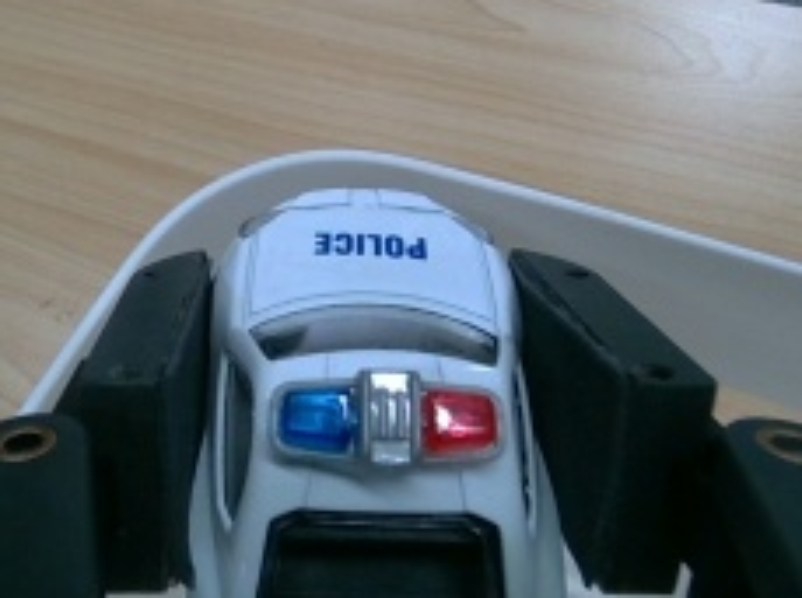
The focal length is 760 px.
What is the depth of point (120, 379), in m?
0.073
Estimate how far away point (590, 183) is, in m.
0.298
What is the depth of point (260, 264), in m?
0.093
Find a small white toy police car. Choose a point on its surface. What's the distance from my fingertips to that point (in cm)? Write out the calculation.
Where the fingertips would meet: pixel (352, 312), depth ≈ 11.2 cm
Small white toy police car: pixel (379, 543), depth ≈ 7.7 cm
Ahead = object depth - fingertip depth = 7.7 - 11.2 = -3.5 cm
Right of the fingertips ≈ 0.0 cm
Down from the fingertips ≈ 2.1 cm
Total distance = √(ahead² + right² + down²) = √((-3.5)² + 0.0² + 2.1²) = 4.1 cm
